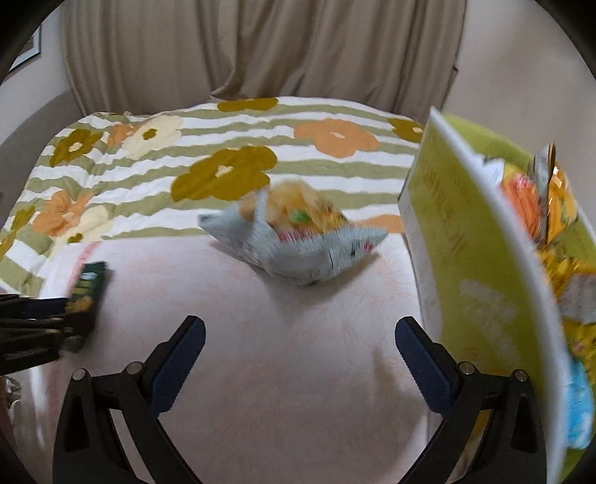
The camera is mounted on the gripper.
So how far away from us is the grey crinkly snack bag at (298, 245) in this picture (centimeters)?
15.6 cm.
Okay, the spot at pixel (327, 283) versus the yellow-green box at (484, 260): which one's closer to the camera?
The yellow-green box at (484, 260).
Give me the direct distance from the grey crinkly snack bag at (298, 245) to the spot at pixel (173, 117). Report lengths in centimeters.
95.4 cm.
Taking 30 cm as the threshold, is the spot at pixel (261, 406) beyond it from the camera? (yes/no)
No.
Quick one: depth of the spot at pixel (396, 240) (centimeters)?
21.7 cm.
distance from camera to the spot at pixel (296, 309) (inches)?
6.6 in.
